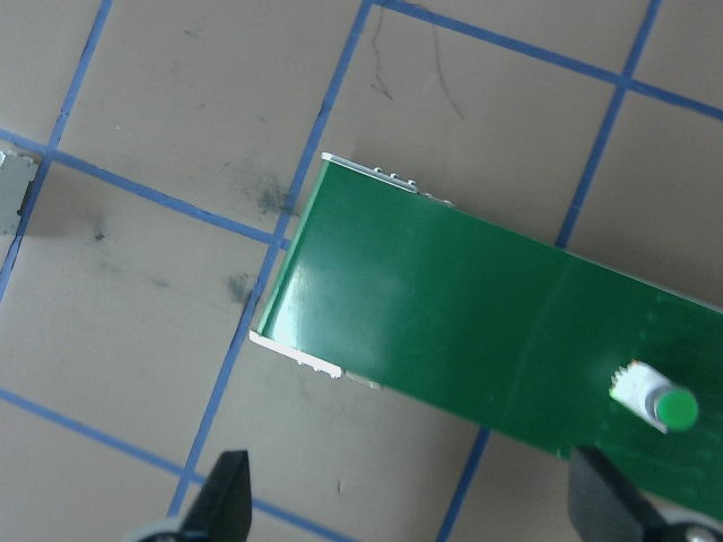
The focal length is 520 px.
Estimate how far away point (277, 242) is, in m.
0.486
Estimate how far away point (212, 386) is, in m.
0.491
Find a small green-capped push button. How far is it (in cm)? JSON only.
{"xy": [676, 405], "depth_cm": 33.4}
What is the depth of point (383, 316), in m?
0.406
